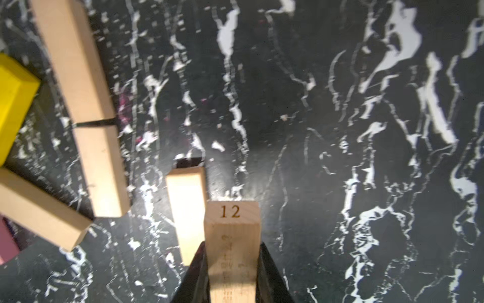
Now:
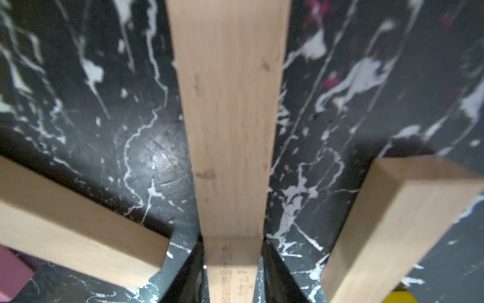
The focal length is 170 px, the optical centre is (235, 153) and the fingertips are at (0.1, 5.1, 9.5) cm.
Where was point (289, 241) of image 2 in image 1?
[157, 221]
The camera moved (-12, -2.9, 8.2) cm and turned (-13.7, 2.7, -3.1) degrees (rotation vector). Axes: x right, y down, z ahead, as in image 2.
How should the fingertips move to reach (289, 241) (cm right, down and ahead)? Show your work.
In image 1: (157, 221)
Lens distortion: small
Without the rotation = (157, 221) rotated by (13.7, -2.7, 3.1) degrees = (150, 174)
Shift in x = 150 − 289 = -139 px
Pixels from centre = 150 − 235 = -85 px
Depth = (focal length × move right − pixels from centre × move ahead) / shift = (170 × (-12) − (-85) × 8.2) / (-139) = (-2040 − (-697)) / (-139) = -1343 / (-139) = 9.7 cm
Right of the camera ≈ 3.1 cm
Down from the camera ≈ 4.7 cm
From the fingertips = (right, down, depth) − fingertips = (3.1, 4.7, 9.7) − (0.1, 5.1, 9.5) = (3.0, -0.4, 0.2) cm
Between the fingers? maybe
